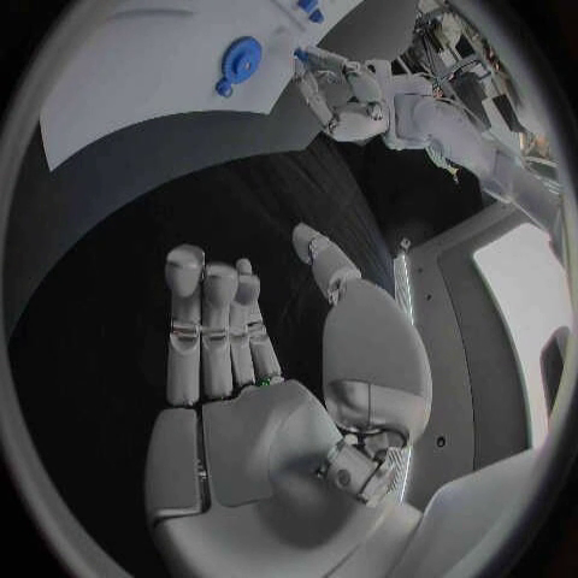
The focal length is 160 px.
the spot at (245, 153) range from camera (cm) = 37.5
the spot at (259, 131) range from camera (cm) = 33.3
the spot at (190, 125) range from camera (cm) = 17.8
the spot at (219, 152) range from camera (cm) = 29.1
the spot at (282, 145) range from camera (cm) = 49.5
